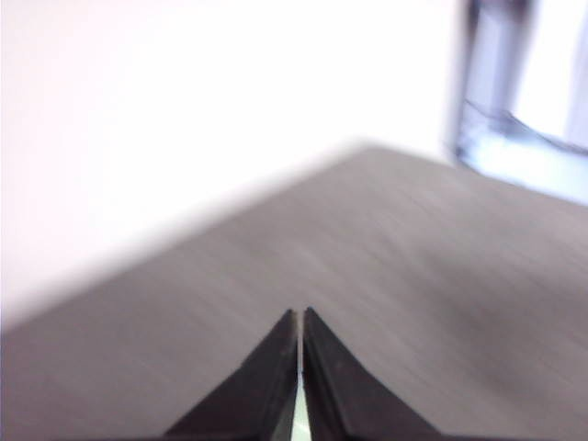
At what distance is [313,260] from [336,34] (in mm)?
487

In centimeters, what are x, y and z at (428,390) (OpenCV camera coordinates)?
(15.6, 20.8, 51.2)

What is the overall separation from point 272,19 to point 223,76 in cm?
13.8

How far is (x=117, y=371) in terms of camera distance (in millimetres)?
531

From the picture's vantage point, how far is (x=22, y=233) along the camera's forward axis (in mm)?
633

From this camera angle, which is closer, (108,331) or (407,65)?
(108,331)

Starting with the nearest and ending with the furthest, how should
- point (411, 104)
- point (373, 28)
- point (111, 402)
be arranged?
point (111, 402), point (373, 28), point (411, 104)

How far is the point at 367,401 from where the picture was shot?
0.075 meters

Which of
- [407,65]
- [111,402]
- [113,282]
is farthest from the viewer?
[407,65]

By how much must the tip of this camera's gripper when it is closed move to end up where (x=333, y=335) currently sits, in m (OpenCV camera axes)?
(0.007, -0.002, -0.023)

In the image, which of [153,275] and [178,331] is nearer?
[178,331]

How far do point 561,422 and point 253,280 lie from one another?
0.451m

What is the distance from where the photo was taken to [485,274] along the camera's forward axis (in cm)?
69.8

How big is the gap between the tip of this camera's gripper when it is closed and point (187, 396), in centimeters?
44.3

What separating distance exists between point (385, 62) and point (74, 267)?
80.3cm

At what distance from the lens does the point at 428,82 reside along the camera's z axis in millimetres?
1143

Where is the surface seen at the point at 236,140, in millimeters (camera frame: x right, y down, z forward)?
(-131, -165, 850)

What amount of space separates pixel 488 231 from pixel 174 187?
1.996ft

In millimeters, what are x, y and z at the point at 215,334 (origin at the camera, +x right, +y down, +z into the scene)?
(-119, 159, 585)

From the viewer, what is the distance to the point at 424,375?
0.531m

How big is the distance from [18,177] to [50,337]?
23.3 cm

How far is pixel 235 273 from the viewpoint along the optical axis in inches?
27.59

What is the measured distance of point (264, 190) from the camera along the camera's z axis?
932 millimetres

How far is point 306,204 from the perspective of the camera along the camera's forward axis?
0.885m

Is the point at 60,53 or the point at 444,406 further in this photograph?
the point at 60,53

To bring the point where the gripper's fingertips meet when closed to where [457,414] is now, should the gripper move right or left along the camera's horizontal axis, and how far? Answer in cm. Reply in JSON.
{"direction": "right", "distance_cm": 18.0}

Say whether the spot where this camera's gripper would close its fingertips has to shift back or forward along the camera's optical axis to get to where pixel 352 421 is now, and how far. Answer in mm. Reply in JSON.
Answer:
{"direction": "back", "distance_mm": 54}
